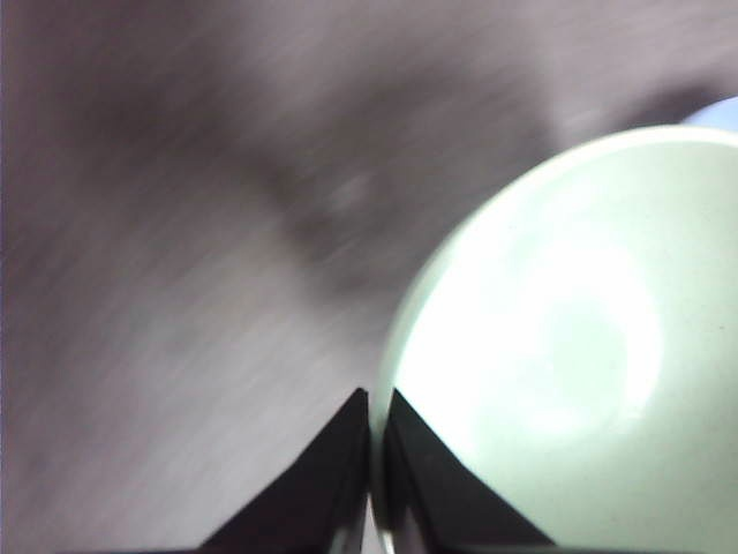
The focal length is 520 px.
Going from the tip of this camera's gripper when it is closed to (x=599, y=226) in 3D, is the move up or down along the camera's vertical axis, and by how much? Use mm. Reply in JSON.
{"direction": "up", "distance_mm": 43}

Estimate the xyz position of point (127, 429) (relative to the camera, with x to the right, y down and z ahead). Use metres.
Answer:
(-0.091, 0.055, 0.191)

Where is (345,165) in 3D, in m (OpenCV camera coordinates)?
(-0.013, -0.046, 0.214)

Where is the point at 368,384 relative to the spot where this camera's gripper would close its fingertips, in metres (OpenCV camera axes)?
(-0.005, 0.015, 0.096)

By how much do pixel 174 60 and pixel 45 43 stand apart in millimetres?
41

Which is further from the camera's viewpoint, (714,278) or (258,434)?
(258,434)

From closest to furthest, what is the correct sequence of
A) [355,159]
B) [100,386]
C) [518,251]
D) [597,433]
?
[518,251]
[597,433]
[100,386]
[355,159]

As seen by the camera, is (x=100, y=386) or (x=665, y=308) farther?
(x=100, y=386)

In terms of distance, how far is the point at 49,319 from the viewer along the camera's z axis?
7.14 inches

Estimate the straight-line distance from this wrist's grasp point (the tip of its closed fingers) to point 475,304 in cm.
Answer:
3.9

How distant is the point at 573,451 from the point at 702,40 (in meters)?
0.237

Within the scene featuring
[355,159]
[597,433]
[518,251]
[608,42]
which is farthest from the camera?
[608,42]

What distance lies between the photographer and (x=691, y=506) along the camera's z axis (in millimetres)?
155

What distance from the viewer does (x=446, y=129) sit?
0.228 m

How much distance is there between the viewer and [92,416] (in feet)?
0.614

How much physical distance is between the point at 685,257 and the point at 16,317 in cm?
21.2

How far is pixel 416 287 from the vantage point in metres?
0.106

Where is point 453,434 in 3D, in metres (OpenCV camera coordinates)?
(0.020, 0.041, 0.139)

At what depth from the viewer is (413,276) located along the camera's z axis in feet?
0.741

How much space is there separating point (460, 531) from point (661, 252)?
0.111 metres

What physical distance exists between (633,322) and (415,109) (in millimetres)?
122

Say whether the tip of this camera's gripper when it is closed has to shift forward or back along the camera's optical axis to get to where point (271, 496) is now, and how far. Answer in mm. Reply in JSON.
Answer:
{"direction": "back", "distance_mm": 45}

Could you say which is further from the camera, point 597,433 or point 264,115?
point 264,115

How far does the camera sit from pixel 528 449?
0.159 metres

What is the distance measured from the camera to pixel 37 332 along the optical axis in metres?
0.180

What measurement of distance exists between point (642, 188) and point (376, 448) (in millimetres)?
90

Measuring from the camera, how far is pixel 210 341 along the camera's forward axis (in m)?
0.199
